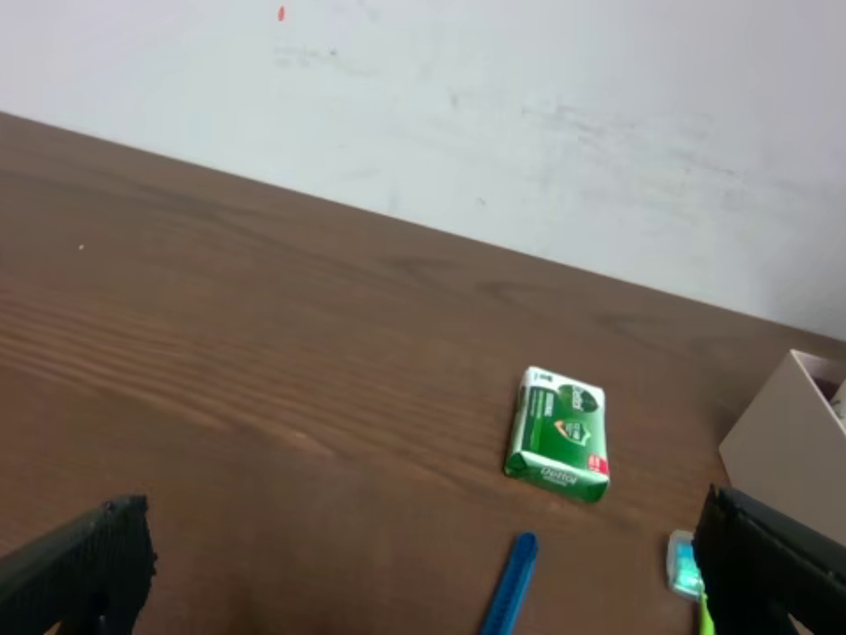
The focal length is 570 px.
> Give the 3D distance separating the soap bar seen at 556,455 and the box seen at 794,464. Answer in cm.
I'd say 13.7 centimetres.
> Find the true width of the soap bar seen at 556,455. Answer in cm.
Maybe 5.5 centimetres.
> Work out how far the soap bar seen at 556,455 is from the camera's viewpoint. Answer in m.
0.329 metres or so.
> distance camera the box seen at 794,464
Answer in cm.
The box seen at 794,464 sits about 32.5 centimetres away.
